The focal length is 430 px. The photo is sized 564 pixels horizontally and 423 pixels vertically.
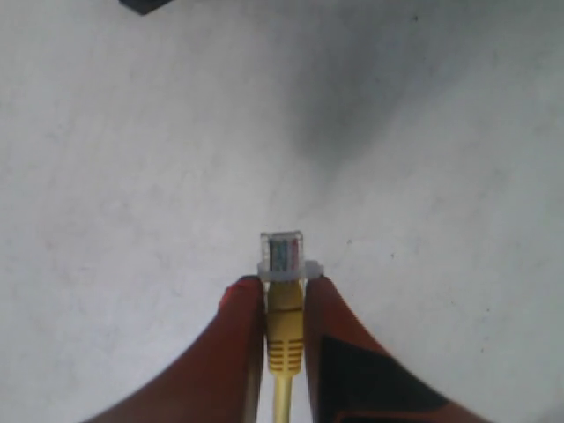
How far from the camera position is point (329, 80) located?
159mm

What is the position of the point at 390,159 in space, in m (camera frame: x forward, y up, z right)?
(0.165, 0.012, 0.042)

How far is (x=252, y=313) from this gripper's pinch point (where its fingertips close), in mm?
28

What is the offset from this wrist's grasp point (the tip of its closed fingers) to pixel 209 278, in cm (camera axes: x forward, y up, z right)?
(5.3, -0.3, -3.0)

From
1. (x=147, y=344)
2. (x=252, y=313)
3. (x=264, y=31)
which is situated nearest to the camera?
(x=252, y=313)

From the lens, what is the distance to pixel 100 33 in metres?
0.15

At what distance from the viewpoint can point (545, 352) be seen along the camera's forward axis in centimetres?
18.2

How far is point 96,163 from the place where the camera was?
0.537 feet

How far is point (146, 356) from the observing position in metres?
0.18

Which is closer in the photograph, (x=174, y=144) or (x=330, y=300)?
(x=330, y=300)

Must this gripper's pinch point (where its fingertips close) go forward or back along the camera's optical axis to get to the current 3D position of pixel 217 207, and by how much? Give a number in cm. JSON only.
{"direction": "forward", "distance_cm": 4.8}

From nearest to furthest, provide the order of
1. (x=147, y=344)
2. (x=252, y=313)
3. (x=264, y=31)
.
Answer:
(x=252, y=313), (x=264, y=31), (x=147, y=344)

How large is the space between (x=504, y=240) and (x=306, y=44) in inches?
4.25

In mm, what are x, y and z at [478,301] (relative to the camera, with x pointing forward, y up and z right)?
(177, -44, 80)

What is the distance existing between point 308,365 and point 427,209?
0.287ft

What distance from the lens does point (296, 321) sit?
0.11 meters

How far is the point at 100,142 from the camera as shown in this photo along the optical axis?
16.2 cm

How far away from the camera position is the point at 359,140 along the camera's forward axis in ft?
0.54

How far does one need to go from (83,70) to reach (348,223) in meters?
0.11

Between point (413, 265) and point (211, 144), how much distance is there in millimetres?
92

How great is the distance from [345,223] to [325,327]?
84 mm

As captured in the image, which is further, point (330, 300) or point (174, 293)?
point (174, 293)

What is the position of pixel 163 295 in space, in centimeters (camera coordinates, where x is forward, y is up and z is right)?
(17.4, -4.1, -4.7)

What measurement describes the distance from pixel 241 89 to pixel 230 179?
3.4 cm

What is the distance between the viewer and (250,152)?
0.16 meters

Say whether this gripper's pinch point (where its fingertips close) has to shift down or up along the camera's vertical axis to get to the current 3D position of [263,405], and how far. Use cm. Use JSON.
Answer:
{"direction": "down", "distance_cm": 5.8}

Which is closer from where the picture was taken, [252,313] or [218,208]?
[252,313]
